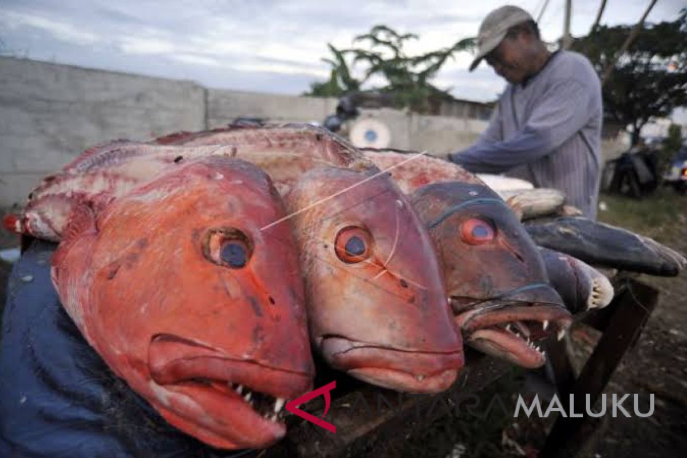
How far is the gray baseball cap from where the picture was taken? A rough figure will do. Say it as you would aloud.
Answer: One hundred forty-seven centimetres
